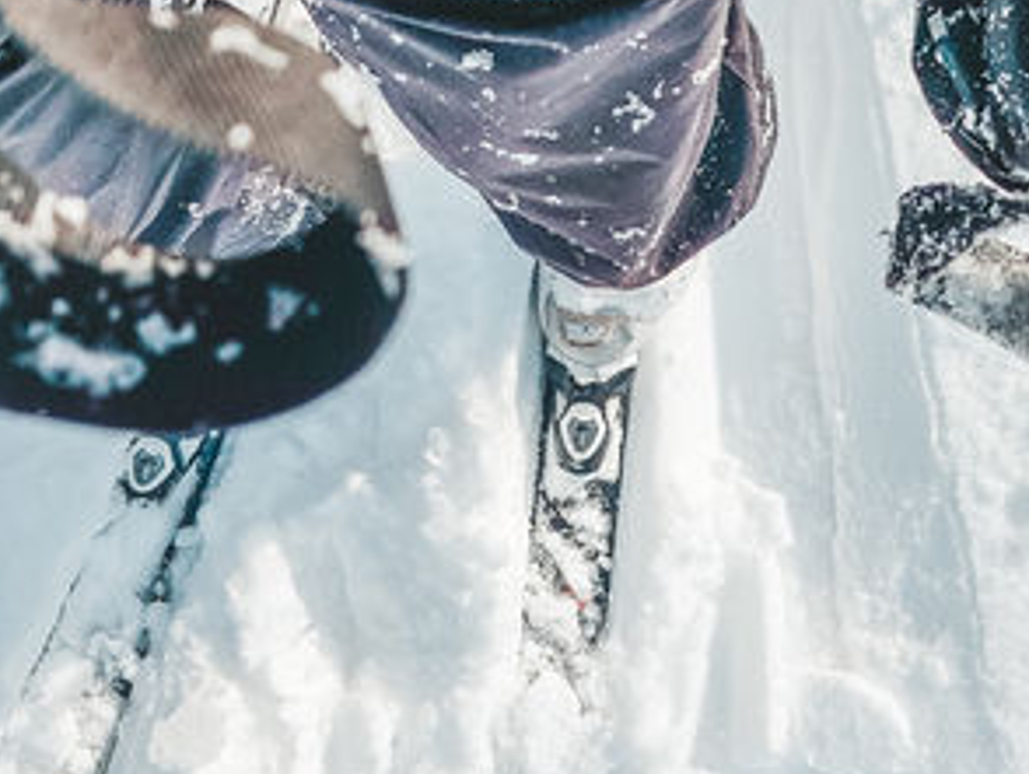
How far is the point at [516, 355] away from the ski at pixel [575, 516]? I need it in metres. Format: JSON
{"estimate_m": 0.20}
Next, the distance between the point at [645, 383] and the point at [260, 453]. I need it in metres. Format: JSON
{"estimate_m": 0.43}
Find the distance between the ski at pixel [575, 516] and the camera. I need it in metres. Format: JSON
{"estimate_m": 1.67}
What distance is the point at [516, 355] from the camera at? I need it in metres. Format: JSON
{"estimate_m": 1.74}
The point at [645, 383]: more than 1 m from the lens or not? Format: JSON
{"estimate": true}
How far back from the lens is the point at [260, 453]? I need it in metres. Format: JSON
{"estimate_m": 1.69}
